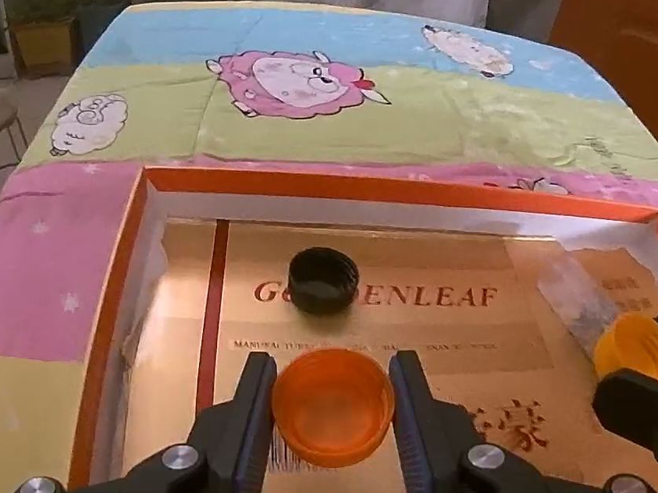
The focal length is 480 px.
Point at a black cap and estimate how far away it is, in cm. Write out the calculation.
Location: (323, 280)
Opposite edges: (287, 279), (359, 285)
Apparent span = √((359 − 287)² + (285 − 279)²) = 72 px
Physical span ≈ 3.1 cm
Distance = focal length × physical span / apparent span = 480 × 3.1 / 72 = 20.7 cm
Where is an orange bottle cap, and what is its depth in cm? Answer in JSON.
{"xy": [332, 409], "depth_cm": 11.3}
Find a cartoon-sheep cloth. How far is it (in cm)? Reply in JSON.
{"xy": [340, 87], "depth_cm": 34.5}
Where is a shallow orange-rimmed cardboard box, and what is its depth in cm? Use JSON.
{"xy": [387, 189], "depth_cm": 22.6}
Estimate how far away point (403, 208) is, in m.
0.23
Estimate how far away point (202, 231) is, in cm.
22.6
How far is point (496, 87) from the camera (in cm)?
38.9
